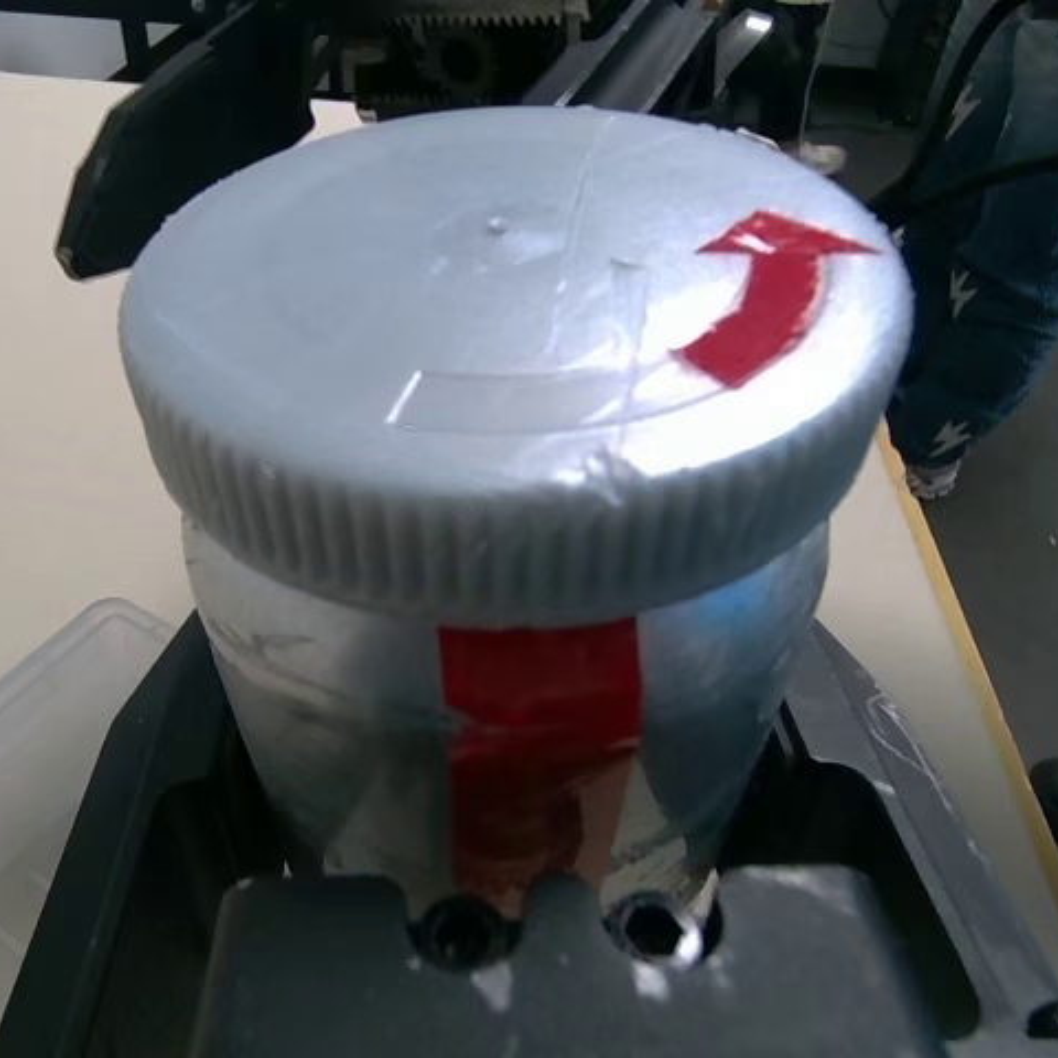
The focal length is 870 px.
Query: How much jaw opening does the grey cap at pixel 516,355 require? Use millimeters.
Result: Probably around 55 millimeters.
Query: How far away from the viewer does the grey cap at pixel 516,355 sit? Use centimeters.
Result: Approximately 6.0 centimeters.
